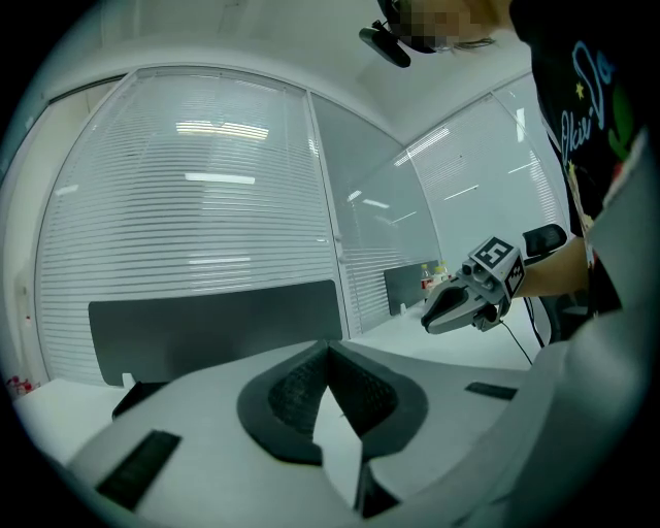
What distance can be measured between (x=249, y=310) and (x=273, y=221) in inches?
12.38

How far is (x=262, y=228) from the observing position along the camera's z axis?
1.658ft

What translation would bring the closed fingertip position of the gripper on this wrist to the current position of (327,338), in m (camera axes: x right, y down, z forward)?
(-0.009, 0.216, 0.396)

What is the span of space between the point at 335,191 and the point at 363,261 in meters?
0.359

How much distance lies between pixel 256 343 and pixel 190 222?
420mm

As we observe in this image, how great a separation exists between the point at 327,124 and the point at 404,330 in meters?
1.220

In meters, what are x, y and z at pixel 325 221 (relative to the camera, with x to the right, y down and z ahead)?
(-0.010, -0.170, 0.647)

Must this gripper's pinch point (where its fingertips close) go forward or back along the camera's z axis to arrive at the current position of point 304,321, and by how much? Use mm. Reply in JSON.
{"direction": "forward", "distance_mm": 365}

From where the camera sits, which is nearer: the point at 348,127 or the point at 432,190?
the point at 348,127

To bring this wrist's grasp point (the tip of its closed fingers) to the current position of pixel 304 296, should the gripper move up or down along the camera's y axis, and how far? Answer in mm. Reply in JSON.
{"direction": "down", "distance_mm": 61}

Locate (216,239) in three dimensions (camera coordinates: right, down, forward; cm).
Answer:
(-34.6, -6.6, 42.1)

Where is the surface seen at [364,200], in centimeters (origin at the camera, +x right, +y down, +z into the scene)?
(20.1, -33.3, 80.9)

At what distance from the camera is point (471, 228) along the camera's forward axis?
105.8 cm

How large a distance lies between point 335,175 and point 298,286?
58.2 cm

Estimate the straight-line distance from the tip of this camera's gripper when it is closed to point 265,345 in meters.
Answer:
0.392

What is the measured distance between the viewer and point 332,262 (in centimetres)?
62.4

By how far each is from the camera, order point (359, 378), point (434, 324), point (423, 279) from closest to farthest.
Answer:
point (359, 378)
point (434, 324)
point (423, 279)

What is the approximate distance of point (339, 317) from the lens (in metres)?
0.550

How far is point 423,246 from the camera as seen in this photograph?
3.587ft

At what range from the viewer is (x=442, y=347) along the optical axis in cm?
35.6

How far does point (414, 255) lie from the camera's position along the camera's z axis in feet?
3.227

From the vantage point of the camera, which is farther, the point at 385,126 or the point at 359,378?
the point at 385,126

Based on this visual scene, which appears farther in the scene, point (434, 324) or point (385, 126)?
point (385, 126)

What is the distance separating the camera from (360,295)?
0.653 metres

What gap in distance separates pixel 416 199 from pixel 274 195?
1226mm

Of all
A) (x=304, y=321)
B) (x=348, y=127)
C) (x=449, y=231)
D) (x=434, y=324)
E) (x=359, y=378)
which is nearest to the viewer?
(x=359, y=378)

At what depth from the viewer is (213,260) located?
409 millimetres
